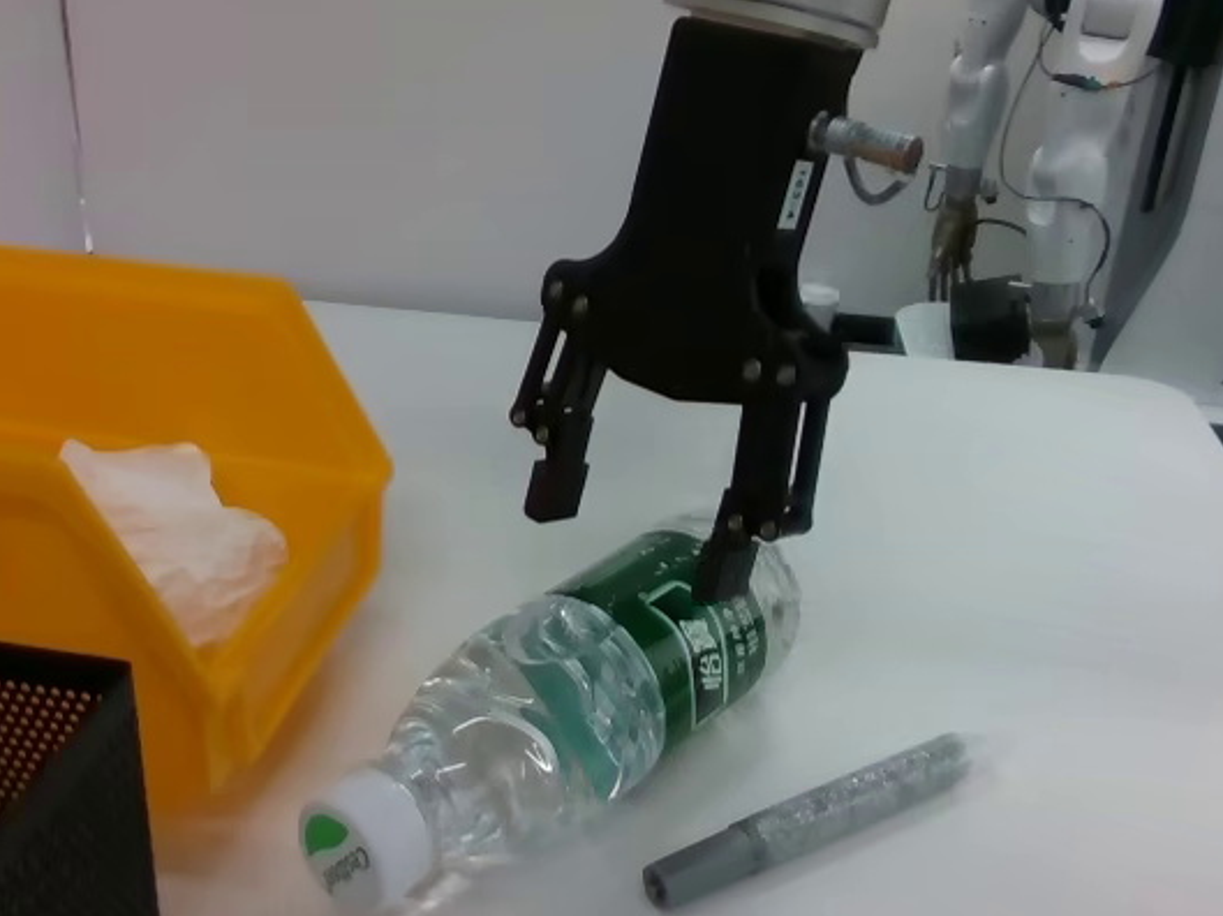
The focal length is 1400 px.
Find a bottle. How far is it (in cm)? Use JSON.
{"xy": [560, 704], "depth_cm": 37.1}
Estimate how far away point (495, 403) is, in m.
0.68
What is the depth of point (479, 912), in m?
0.37
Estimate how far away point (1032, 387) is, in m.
0.71
